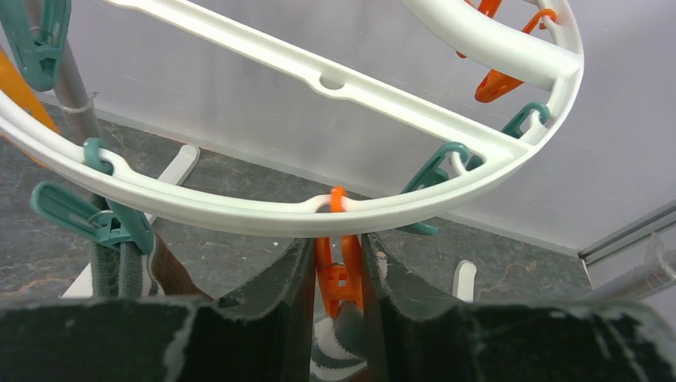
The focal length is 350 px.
How far do I need to slide sideways to line up with the teal clip seen at (36, 47), in cm? 16.0 centimetres left
What's the spacing between the jaw tips and the orange clip seen at (339, 278), in cm? 2.0 centimetres
how far ahead along the gripper direction is the teal clip seen at (36, 47)
Report lengths in cm. 9.4 centimetres
